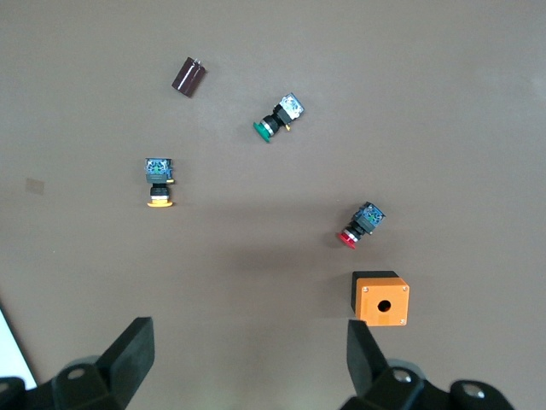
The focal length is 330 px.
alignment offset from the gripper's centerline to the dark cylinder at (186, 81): Left by 12 cm and up by 21 cm
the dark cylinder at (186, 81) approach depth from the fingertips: 36 cm
